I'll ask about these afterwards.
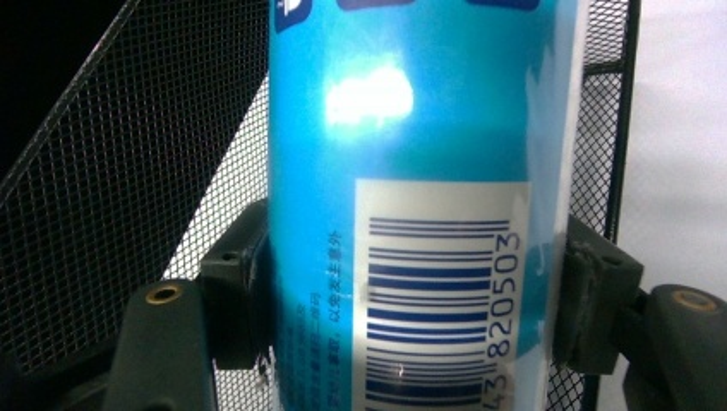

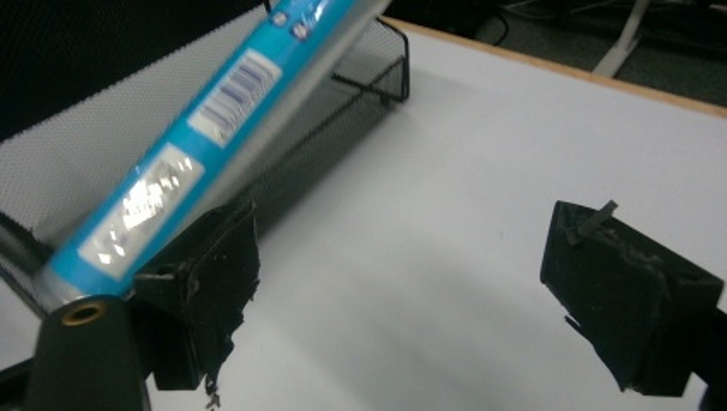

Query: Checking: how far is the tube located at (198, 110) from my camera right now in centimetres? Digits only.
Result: 22.0
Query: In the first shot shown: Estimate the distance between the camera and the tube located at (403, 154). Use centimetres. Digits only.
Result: 5.3
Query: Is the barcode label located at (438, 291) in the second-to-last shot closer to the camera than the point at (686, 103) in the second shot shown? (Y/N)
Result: Y
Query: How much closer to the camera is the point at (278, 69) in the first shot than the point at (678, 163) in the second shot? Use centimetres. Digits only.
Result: 22.8
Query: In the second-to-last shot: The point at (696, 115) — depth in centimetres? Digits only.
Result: 17.2
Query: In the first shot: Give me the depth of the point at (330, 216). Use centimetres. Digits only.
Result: 5.8
